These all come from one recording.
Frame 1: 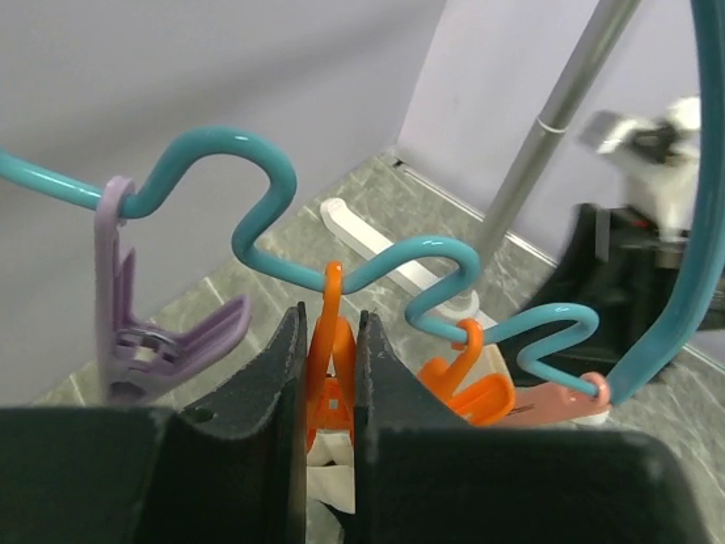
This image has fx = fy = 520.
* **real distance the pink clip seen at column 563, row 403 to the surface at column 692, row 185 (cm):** 15.0
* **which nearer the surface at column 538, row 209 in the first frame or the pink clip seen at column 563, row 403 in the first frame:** pink clip seen at column 563, row 403 in the first frame
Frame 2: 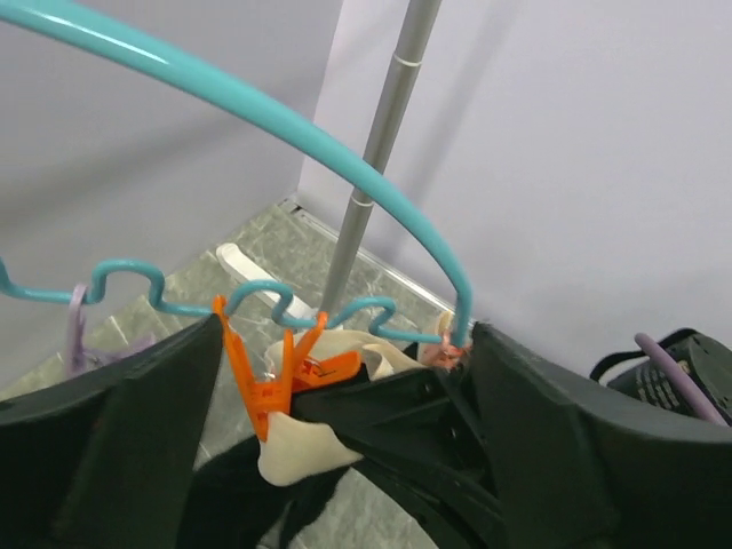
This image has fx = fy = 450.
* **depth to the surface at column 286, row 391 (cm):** 22.3
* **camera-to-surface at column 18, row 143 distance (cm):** 33.6
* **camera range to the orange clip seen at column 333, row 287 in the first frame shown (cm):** 12.8
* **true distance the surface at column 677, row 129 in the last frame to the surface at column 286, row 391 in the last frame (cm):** 52.5
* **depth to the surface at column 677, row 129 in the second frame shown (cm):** 49.6
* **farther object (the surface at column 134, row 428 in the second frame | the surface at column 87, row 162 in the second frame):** surface at column 87, row 162 in the second frame
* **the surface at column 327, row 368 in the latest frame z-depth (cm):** 23.5
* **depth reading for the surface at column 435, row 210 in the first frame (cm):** 68.6
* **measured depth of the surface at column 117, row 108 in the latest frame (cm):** 39.3
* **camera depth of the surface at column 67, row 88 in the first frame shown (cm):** 27.9
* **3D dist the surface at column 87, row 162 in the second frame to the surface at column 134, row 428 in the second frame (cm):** 38.9
